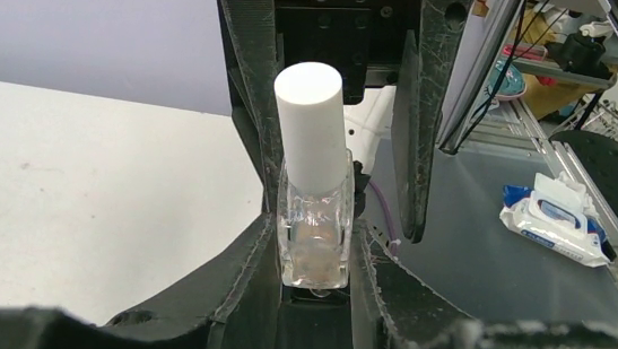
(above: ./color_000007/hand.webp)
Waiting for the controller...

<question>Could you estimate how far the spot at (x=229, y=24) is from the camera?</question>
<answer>~167 mm</answer>
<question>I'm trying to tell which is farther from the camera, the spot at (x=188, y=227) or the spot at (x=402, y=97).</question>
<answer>The spot at (x=188, y=227)</answer>
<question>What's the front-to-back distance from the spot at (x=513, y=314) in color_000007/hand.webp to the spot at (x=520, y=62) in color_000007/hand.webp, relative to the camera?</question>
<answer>~645 mm</answer>
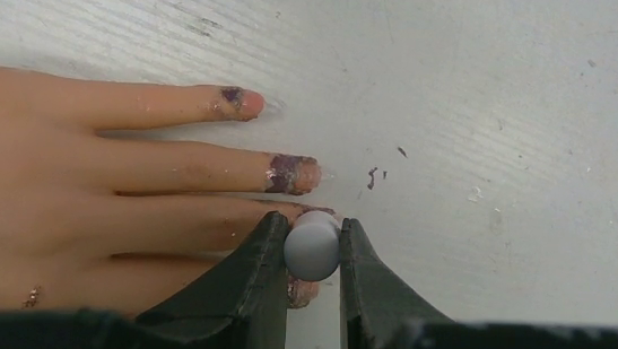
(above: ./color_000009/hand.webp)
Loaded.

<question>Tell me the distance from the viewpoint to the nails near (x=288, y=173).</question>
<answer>~166 mm</answer>
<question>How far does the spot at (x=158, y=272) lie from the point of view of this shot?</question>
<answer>~149 mm</answer>
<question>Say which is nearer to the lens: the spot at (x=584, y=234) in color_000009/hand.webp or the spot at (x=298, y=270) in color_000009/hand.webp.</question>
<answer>The spot at (x=298, y=270) in color_000009/hand.webp</answer>
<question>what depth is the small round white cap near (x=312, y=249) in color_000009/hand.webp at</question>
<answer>~127 mm</answer>
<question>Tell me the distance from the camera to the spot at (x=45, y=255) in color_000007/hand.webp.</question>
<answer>~569 mm</answer>
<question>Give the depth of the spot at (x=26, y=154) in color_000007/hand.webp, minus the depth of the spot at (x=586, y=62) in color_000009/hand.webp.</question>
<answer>468 mm</answer>
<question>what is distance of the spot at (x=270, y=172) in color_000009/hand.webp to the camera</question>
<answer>~163 mm</answer>
